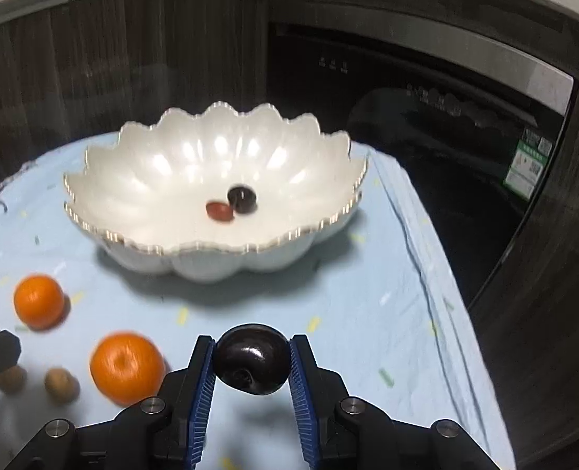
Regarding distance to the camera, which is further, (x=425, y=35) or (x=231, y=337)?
(x=425, y=35)

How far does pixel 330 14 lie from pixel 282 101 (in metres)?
0.242

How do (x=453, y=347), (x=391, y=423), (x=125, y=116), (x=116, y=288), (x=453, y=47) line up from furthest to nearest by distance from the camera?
(x=125, y=116) → (x=453, y=47) → (x=116, y=288) → (x=453, y=347) → (x=391, y=423)

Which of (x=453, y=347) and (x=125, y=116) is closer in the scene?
(x=453, y=347)

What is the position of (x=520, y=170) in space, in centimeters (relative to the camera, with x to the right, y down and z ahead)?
(30.0, -8.7, 33.4)

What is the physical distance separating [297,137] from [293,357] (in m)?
0.311

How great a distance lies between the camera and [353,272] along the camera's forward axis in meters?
0.274

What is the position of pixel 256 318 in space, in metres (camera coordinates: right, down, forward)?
(-0.024, 0.061, 0.231)

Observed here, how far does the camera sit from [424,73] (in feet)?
1.305

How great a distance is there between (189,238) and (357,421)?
244 mm

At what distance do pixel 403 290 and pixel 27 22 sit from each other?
68.5 centimetres

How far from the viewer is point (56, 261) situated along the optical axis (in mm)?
251

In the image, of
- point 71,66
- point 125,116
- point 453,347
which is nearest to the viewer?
point 453,347

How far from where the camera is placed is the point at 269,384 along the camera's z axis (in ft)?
0.349

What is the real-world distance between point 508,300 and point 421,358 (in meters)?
0.304

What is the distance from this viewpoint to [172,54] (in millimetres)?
555

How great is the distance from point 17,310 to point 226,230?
0.200 m

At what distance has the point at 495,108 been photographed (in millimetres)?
334

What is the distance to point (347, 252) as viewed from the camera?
0.961 feet

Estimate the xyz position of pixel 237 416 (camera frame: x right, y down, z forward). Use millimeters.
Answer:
(-29, 109, 171)

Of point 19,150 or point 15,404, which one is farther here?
point 19,150

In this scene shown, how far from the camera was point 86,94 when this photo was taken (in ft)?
1.607

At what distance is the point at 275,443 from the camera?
0.159 meters
